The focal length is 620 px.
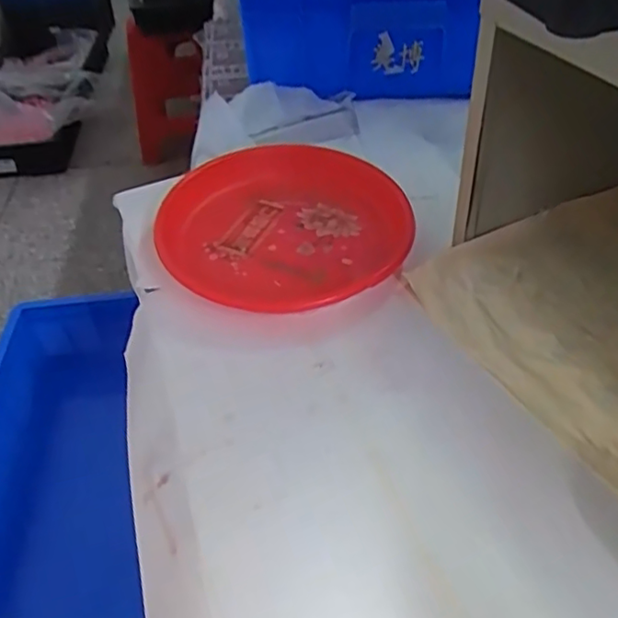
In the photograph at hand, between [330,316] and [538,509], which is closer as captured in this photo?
[538,509]

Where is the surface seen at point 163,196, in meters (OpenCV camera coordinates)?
(-0.145, -0.112, 0.616)

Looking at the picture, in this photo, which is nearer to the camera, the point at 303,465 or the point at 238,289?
the point at 303,465

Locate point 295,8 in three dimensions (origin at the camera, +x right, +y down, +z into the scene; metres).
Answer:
(-0.016, -0.359, 0.741)

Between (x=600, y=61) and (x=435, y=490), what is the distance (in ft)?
1.222

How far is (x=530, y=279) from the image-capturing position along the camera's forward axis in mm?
536

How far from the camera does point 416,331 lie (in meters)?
0.513

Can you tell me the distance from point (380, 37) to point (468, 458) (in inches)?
20.98

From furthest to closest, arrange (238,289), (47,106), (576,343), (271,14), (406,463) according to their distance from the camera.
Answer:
(47,106), (271,14), (238,289), (576,343), (406,463)

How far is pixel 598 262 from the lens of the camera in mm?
547

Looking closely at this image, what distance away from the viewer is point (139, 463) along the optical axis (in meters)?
0.464

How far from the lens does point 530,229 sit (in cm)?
57.1

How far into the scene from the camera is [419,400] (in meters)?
0.469

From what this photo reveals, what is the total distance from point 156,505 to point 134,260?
0.256 metres

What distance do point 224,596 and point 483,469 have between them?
7.44 inches

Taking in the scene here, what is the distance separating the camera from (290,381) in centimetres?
47.4

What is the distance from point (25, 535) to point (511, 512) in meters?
0.795

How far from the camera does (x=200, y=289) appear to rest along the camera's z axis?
0.549 metres

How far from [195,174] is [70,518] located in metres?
0.596

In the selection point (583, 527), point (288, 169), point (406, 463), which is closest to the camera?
point (583, 527)

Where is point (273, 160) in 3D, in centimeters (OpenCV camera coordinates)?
(-3.8, -15.9, 66.5)

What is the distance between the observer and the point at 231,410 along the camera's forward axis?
45.6 cm

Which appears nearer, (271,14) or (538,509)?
(538,509)
